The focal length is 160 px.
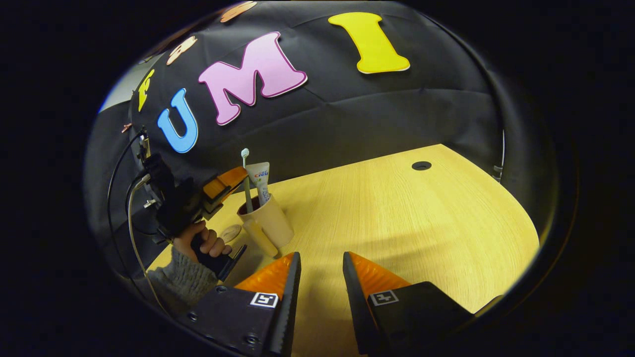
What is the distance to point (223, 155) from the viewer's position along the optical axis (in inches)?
22.75

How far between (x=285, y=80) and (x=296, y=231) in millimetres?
465

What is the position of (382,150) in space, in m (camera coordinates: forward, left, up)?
(0.491, -0.212, 0.122)

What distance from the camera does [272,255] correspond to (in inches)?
8.82

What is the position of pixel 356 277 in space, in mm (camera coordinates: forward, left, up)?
(97, -28, -79)

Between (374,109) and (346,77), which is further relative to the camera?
(374,109)

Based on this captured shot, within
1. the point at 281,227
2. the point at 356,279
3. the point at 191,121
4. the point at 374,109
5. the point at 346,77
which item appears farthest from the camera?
the point at 191,121

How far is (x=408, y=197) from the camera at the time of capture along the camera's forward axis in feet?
0.877

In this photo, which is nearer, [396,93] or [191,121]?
[396,93]

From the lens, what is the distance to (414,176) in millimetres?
319

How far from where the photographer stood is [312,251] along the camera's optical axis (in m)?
0.238

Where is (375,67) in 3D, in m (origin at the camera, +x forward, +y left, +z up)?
(0.323, -0.163, 0.379)

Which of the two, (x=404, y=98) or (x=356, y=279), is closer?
(x=356, y=279)

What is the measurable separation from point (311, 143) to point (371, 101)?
0.811 feet

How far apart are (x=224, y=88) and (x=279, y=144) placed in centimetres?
32.3

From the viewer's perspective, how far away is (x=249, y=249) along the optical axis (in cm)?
29.8

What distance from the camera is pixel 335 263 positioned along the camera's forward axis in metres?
0.199

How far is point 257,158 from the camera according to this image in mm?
580

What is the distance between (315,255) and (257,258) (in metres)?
0.124

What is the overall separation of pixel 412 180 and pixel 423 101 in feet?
1.022

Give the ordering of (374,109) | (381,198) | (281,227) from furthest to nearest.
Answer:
(374,109) → (381,198) → (281,227)

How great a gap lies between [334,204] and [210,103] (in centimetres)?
59.0

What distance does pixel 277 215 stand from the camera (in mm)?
268
